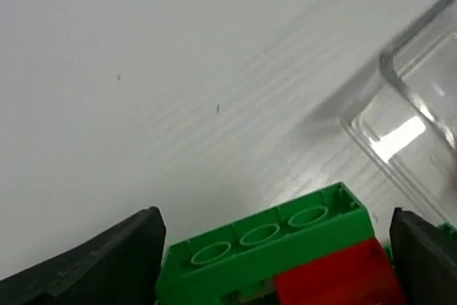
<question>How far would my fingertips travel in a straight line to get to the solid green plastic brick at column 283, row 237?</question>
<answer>2.5cm.</answer>
